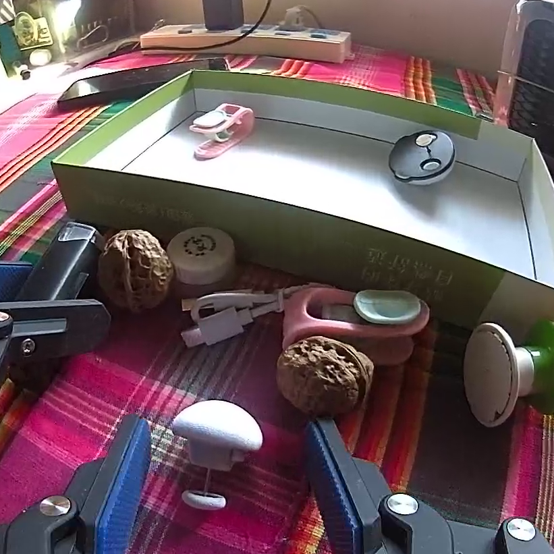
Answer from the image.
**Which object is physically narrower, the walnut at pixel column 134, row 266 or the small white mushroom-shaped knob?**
the small white mushroom-shaped knob

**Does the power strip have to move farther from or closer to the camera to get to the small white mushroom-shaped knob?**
closer

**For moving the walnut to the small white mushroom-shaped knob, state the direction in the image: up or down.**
down

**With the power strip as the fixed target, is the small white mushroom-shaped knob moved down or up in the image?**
up

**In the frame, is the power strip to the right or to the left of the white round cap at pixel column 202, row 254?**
right

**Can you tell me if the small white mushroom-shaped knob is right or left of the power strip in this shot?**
left

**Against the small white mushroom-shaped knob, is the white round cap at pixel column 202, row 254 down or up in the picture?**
up

